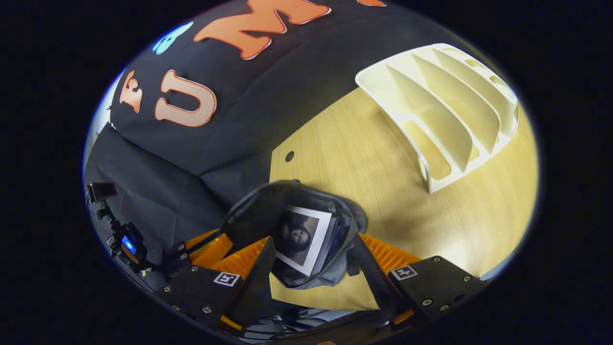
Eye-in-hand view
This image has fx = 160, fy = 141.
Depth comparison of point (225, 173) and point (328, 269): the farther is point (225, 173).
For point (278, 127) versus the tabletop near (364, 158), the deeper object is point (278, 127).
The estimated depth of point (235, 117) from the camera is 555 mm.
